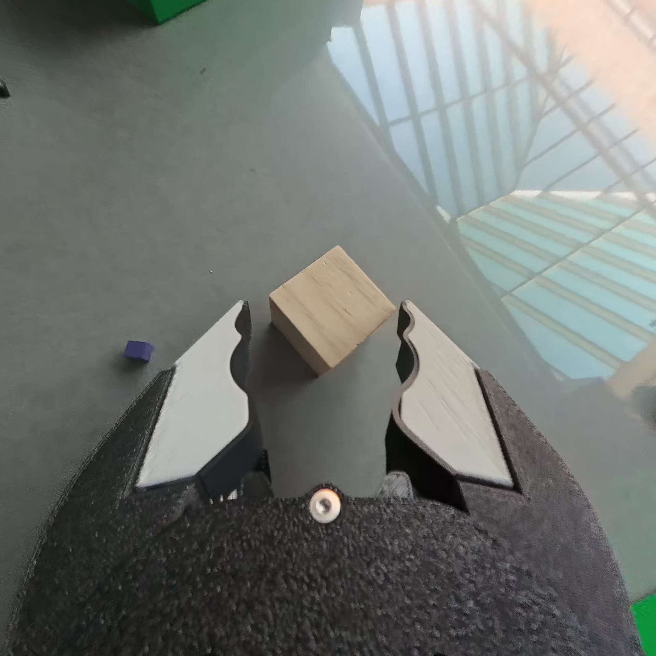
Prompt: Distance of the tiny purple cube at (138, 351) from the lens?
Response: roughly 163 mm

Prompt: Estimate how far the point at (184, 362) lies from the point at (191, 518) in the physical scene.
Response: roughly 53 mm

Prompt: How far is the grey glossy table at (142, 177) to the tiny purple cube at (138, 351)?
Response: roughly 134 mm

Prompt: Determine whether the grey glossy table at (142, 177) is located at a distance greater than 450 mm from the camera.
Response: no

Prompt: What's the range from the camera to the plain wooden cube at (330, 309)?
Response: roughly 147 mm

